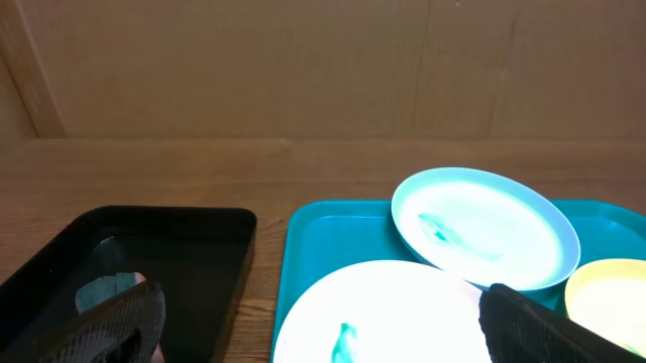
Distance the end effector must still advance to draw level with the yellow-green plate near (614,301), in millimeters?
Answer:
142 mm
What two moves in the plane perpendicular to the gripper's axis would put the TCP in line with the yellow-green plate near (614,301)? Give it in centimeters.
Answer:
right 25.8 cm, down 15.0 cm
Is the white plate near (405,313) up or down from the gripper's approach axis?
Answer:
down
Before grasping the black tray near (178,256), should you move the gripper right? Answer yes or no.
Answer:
no
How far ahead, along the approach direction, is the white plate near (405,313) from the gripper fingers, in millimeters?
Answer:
131 mm
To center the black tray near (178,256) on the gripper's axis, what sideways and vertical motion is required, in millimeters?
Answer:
left 151 mm, down 146 mm
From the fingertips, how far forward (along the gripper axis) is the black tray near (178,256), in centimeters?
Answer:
19.8 cm
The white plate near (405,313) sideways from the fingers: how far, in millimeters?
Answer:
right 70 mm
